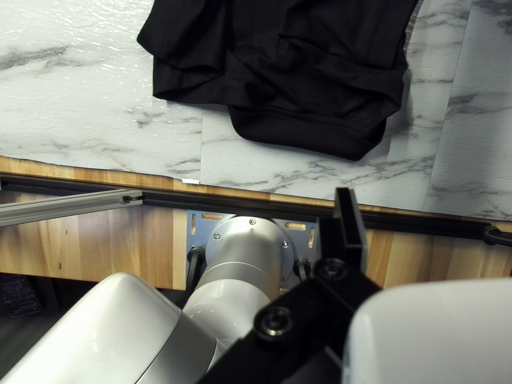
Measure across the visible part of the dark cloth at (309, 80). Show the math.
Actual size ~ 29.3 cm
Edge pixels: (153, 80), (402, 80)
Size in the image = 402 - 153 = 249 px
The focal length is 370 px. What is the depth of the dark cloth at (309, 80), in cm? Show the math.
Distance = focal length * actual size / size in the image = 370 * 29.3 / 249 = 43.5 cm
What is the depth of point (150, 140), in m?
0.493
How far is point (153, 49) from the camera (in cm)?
43.2
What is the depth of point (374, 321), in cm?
7.3
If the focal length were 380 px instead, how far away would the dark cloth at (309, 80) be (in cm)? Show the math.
Distance = focal length * actual size / size in the image = 380 * 29.3 / 249 = 44.7 cm
